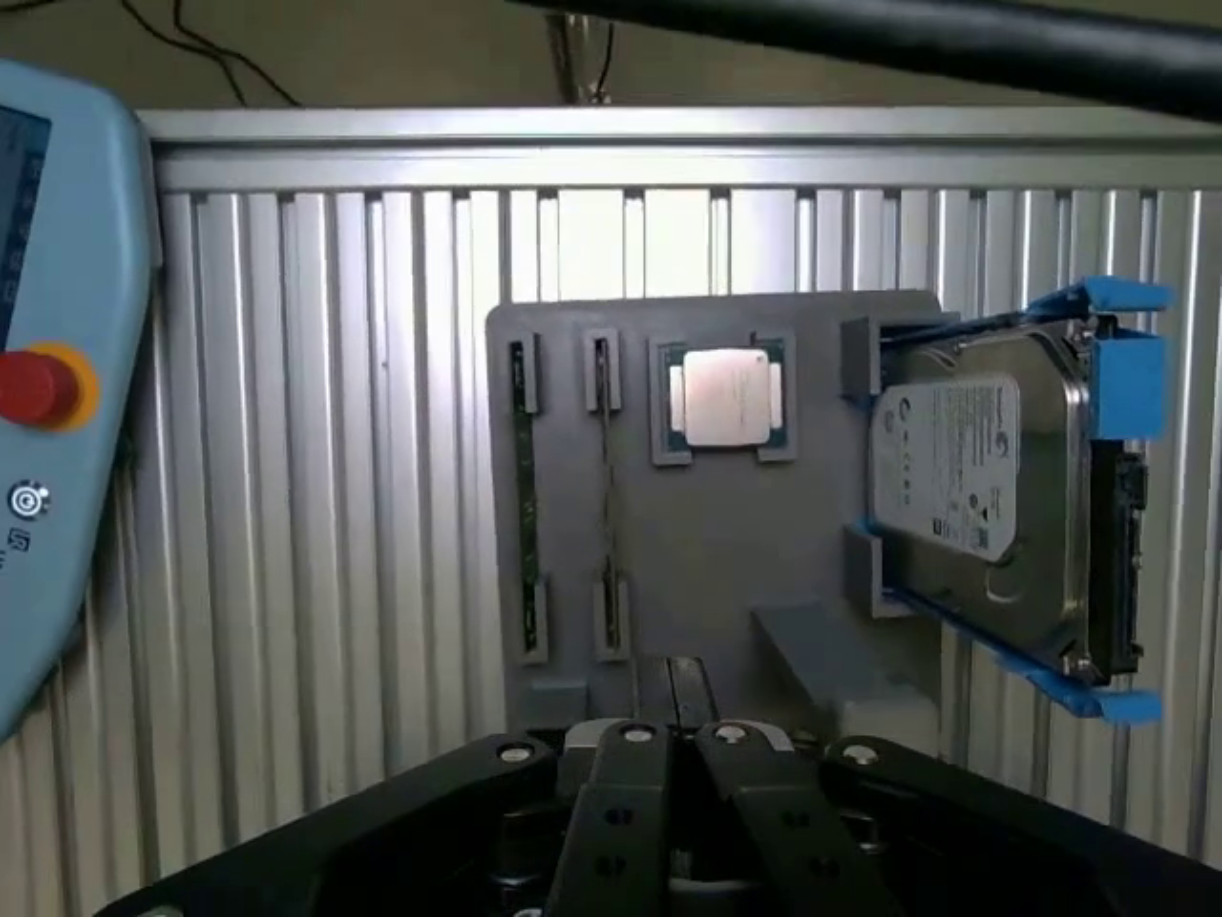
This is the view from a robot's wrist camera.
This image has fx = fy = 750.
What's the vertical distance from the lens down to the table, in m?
The camera is 0.353 meters above the table.

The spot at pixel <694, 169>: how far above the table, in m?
Relative to the table, the height of the spot at pixel <694, 169> is 0.000 meters.

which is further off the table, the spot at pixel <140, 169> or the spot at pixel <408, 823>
The one that's higher is the spot at pixel <408, 823>.

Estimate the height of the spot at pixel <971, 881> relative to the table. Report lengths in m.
Measured up from the table, the spot at pixel <971, 881> is at 0.267 meters.

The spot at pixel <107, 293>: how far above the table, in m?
Measured up from the table, the spot at pixel <107, 293> is at 0.039 meters.

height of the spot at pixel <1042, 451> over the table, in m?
The spot at pixel <1042, 451> is 0.143 meters above the table.

